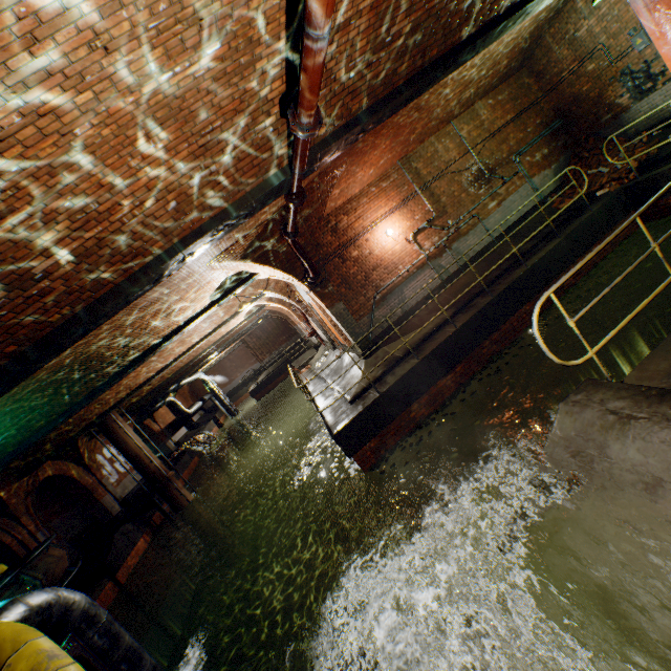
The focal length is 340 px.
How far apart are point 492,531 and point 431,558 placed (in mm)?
1669

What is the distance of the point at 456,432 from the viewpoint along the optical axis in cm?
827

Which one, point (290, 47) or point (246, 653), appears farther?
point (246, 653)

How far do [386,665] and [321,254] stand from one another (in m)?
10.6

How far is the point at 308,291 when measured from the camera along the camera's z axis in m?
9.65

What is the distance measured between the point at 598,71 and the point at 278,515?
888 inches

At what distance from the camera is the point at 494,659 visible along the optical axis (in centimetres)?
257

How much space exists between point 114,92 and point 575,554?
16.1 ft

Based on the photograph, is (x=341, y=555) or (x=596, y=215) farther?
(x=341, y=555)

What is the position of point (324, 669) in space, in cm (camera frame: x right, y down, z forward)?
(-30, 911, 916)

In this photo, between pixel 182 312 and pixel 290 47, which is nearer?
pixel 290 47

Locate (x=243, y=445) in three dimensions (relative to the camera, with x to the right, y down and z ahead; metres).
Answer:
(-9.70, 11.58, 35.47)

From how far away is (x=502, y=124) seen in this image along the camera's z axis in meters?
10.9

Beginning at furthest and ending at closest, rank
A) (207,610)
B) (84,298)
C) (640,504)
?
(207,610) > (84,298) > (640,504)

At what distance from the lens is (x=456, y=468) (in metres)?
8.27

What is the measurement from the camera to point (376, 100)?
16.8 feet

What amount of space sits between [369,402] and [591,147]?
433 inches

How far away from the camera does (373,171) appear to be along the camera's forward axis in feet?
32.0

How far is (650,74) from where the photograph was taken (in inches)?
347

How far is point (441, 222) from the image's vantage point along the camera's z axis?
10594 mm

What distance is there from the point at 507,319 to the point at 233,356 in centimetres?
3914

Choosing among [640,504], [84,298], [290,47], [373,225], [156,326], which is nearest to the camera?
[640,504]

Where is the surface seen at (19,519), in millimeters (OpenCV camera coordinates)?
(-12278, 7147, 13031)
